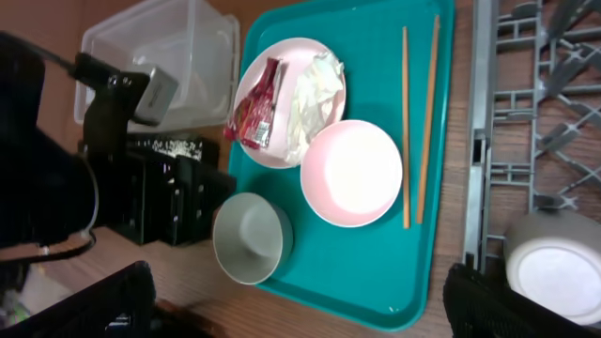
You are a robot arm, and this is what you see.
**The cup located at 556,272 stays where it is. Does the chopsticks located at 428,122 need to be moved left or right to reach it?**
Right

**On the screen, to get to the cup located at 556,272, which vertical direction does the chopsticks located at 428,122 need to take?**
Down

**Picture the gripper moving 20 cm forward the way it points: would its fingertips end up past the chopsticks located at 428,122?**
No

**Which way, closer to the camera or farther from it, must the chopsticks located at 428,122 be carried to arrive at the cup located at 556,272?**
Closer

